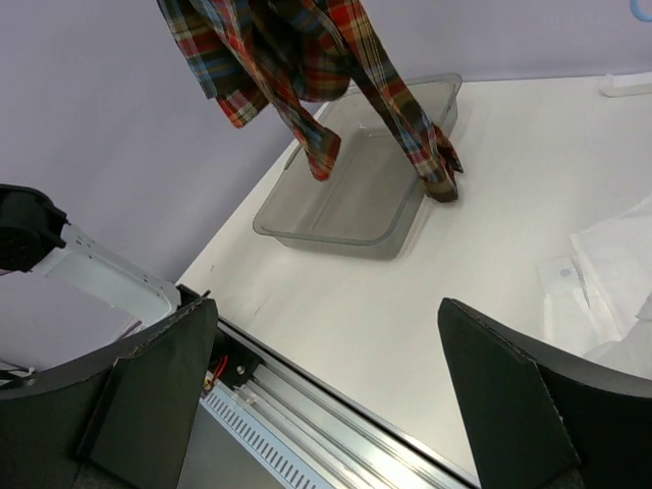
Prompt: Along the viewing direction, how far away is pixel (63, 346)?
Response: 32.3 inches

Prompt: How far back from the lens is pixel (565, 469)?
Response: 2.8 inches

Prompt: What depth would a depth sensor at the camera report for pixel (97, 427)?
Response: 2.9 inches

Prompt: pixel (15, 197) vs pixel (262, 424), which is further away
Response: pixel (262, 424)

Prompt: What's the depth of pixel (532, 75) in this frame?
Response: 32.0 inches

